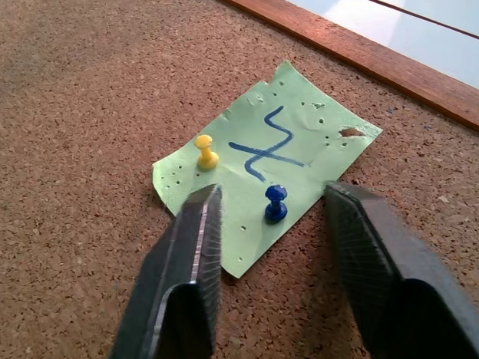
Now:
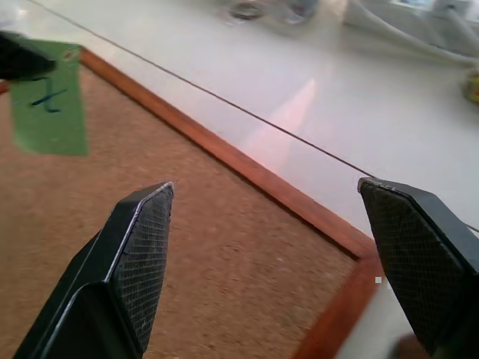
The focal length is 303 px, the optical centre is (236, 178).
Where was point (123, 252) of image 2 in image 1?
on the gripper
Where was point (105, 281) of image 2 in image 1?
on the gripper
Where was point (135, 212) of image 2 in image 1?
on the gripper
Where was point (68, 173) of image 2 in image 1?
[45, 65]
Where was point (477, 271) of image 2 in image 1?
on the gripper
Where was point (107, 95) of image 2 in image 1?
out of view
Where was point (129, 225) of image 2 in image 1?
on the gripper
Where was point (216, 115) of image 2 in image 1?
out of view
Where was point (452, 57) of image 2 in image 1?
out of view
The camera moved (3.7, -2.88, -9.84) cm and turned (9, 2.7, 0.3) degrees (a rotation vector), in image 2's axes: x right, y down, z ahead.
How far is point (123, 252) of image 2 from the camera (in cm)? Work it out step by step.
Same point in image 1: it moves with the camera, so can't triangulate
Estimated depth ~ 6.3 cm
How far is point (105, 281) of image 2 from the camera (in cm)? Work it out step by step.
Same point in image 1: it moves with the camera, so can't triangulate
Estimated depth ~ 5.7 cm
